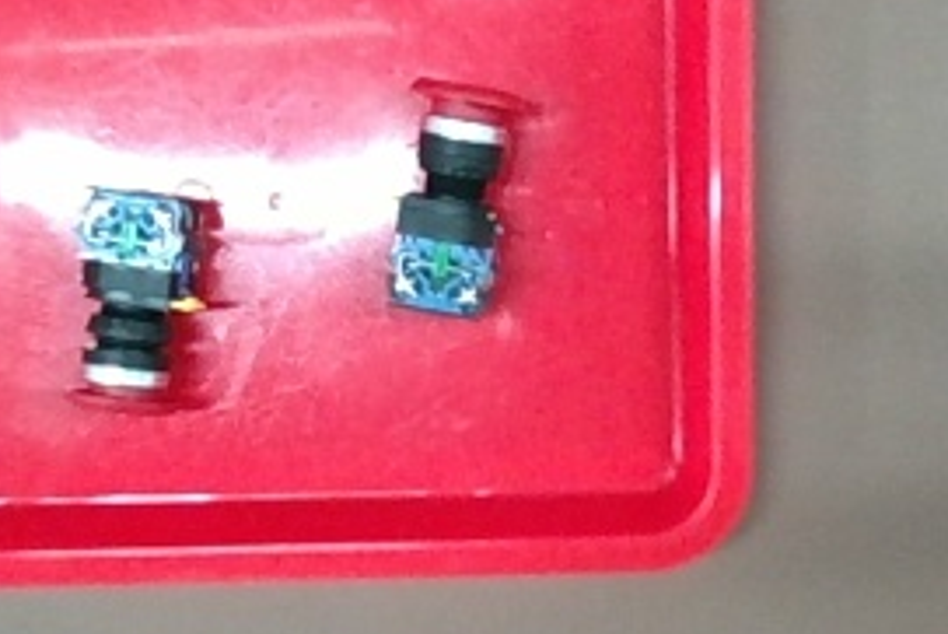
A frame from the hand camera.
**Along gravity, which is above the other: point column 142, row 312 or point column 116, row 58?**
point column 142, row 312

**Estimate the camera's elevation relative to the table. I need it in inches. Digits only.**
19.8

